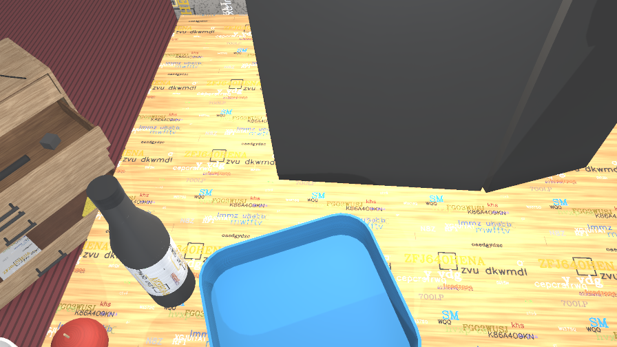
> What distance is the bottle seen at column 142, row 244 from the camera at, in inches?
18.8 inches.
> What is the depth value of pixel column 339, row 219, in inches?
24.0 inches.
> what is distance of pixel column 504, row 282 to the camera
[inches]
23.2 inches.
> Distance from camera to pixel column 597, row 268: does it exceed 34 inches?
Nope.
> What's the camera's distance to pixel column 334, row 144, in inches?
24.8 inches.
> What's the depth to pixel column 165, row 171, in inches?
29.0 inches.
